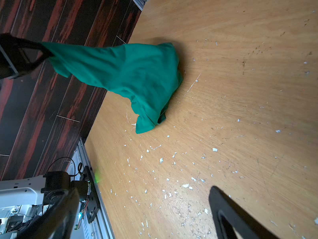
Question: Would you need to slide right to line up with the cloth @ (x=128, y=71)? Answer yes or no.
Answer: no

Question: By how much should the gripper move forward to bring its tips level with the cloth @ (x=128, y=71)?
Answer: 0.273 m in the pointing direction.

